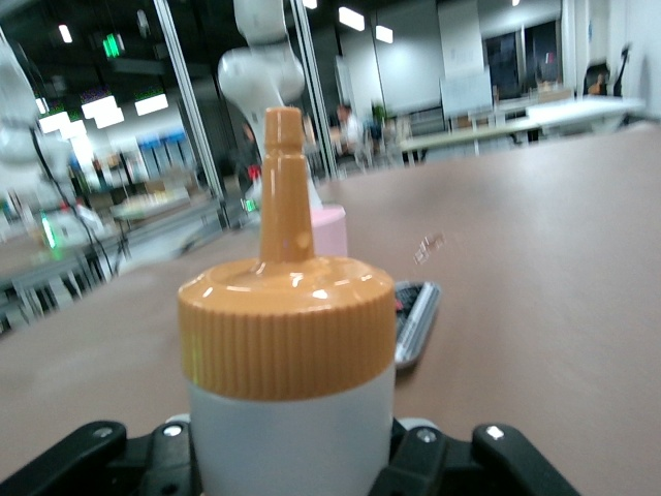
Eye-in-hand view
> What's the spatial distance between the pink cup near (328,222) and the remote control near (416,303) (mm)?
Around 118 mm.
